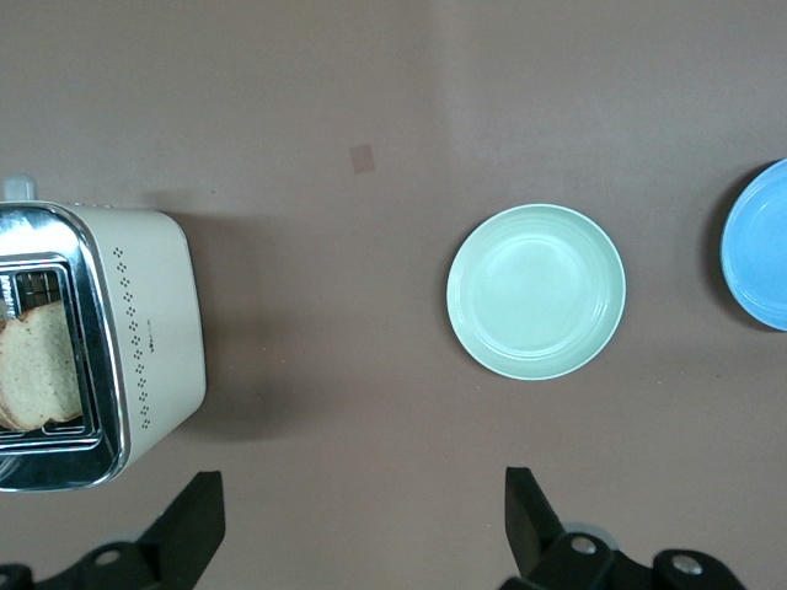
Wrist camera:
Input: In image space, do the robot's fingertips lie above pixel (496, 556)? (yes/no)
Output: Yes.
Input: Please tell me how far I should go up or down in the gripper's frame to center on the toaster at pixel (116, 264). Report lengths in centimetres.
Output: It's 7.1 centimetres up.
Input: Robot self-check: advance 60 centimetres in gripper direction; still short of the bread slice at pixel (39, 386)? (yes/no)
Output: no
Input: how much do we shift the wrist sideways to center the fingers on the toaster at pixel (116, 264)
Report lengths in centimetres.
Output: 23.3 centimetres left, approximately.
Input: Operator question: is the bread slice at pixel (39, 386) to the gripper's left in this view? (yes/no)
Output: yes
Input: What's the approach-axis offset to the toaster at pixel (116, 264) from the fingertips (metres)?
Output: About 0.250 metres.
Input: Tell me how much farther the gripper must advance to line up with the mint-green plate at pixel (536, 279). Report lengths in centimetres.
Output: 38.8 centimetres.
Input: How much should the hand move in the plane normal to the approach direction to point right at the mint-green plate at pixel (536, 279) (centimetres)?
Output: Shift 16.9 centimetres right and 5.2 centimetres up.
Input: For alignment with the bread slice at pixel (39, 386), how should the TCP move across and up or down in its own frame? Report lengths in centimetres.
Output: You'd move 28.4 centimetres left and 2.9 centimetres down.
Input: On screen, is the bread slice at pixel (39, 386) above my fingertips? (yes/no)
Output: Yes.
